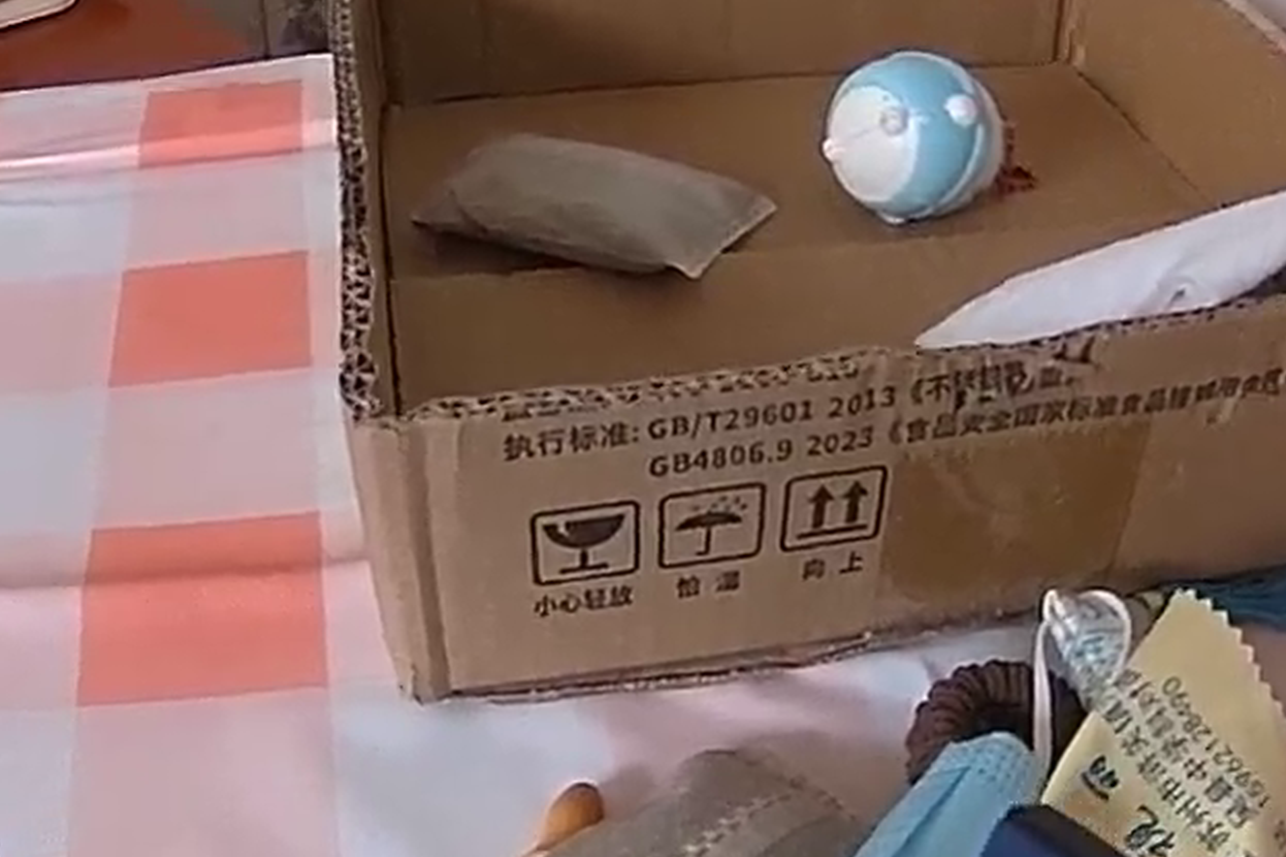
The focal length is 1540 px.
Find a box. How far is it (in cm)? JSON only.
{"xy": [601, 478], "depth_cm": 27.7}
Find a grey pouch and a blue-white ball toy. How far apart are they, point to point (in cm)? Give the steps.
Grey pouch: at (612, 207), depth ≈ 39.3 cm
Blue-white ball toy: at (911, 124), depth ≈ 39.0 cm
Gap across the image ≈ 8.4 cm
Depth gap = 39.3 - 39.0 = 0.3 cm
Total distance = √(gap across the image² + depth gap²) = √(8.4² + 0.3²) = 8.4 cm
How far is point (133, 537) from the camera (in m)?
0.357
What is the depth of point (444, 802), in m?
0.299
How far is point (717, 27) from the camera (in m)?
0.486
